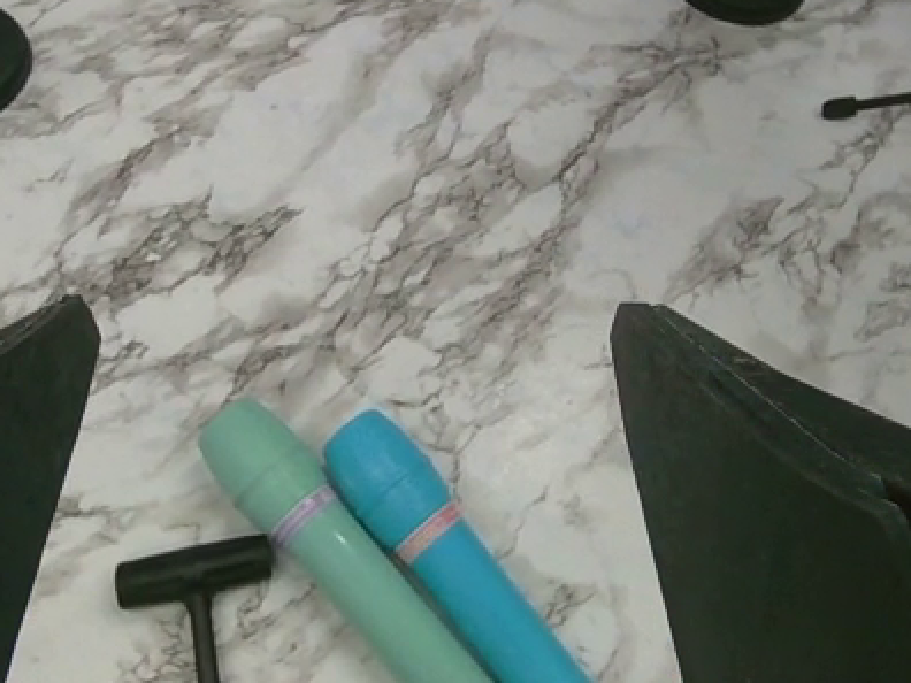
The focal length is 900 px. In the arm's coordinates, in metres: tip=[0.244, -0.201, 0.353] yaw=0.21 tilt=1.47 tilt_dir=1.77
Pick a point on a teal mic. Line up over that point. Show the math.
Teal mic: at (348, 571)
Going straight down, the gripper lands at: (338, 650)
Error right in the picture ≈ 0.003 m
Error up in the picture ≈ 0.029 m
Picture right, in the arm's axes = (cos(yaw), sin(yaw)) = (cos(0.21), sin(0.21)) = (0.978, 0.208)
Picture up, in the arm's axes = (-sin(yaw), cos(yaw)) = (-0.208, 0.978)
Move = error right × picture right + error up × picture up = 0.003 × (0.978, 0.208) + 0.029 × (-0.208, 0.978) = (-0.003, 0.029) m
New position = tip + move = (0.244, -0.201) + (-0.003, 0.029) = (0.241, -0.172) m
Distance to move = √((-0.003)² + 0.029²) = 0.029 m
Lined up to begin with (within 0.02 m)? 0.029 ≥ 0.02, so no
